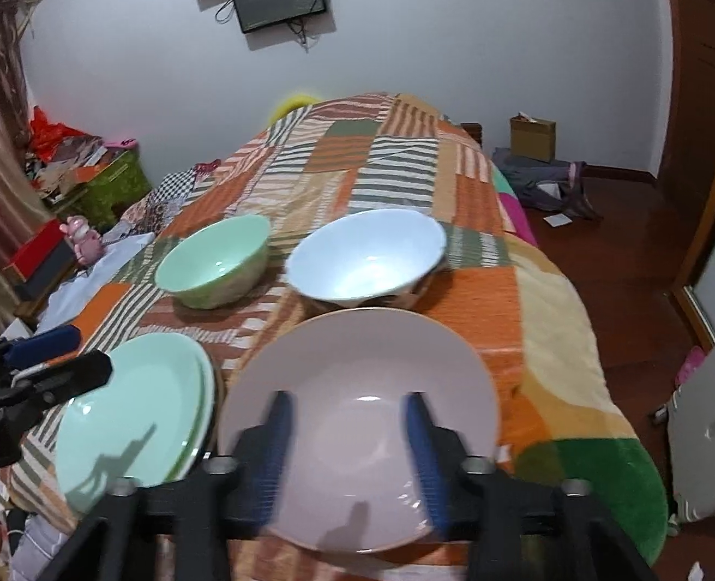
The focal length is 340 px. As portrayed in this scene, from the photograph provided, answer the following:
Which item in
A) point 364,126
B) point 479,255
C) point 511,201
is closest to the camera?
point 479,255

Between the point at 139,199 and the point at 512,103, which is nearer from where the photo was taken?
the point at 512,103

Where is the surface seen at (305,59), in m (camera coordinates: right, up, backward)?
(-0.230, 1.085, -1.294)

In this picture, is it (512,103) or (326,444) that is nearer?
(326,444)

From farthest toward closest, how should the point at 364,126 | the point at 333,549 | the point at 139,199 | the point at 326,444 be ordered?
the point at 139,199
the point at 364,126
the point at 326,444
the point at 333,549

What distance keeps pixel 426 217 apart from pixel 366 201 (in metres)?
0.197

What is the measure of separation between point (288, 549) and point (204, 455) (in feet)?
0.285

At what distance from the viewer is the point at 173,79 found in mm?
1299

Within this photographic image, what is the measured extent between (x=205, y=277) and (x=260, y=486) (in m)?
0.368

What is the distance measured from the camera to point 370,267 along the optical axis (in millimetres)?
350

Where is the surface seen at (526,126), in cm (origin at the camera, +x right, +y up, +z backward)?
(72.7, 72.5, -120.6)

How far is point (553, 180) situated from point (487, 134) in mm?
454

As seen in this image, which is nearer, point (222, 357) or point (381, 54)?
point (222, 357)

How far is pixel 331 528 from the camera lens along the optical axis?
13.5 centimetres

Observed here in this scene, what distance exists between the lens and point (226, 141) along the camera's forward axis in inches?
62.19

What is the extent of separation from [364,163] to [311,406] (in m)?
0.446

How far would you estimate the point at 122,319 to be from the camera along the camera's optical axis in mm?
374

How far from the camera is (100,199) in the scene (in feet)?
4.164

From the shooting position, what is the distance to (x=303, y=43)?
1237mm

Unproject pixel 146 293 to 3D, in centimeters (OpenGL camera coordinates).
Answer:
(-29.8, 0.1, -41.3)

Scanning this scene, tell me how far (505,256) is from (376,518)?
0.908 ft

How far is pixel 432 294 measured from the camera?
0.285 meters

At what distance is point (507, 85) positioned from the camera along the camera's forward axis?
1317mm
